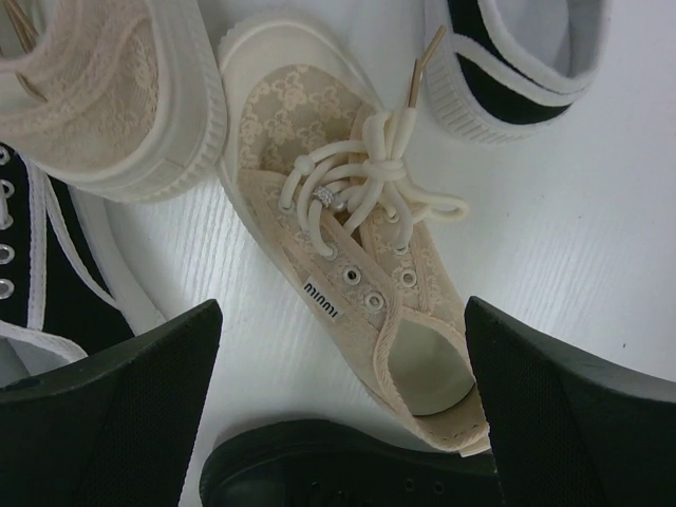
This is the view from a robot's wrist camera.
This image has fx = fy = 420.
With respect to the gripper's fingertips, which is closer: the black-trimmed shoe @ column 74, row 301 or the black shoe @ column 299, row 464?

the black-trimmed shoe

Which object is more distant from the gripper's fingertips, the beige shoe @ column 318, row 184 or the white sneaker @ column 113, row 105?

the white sneaker

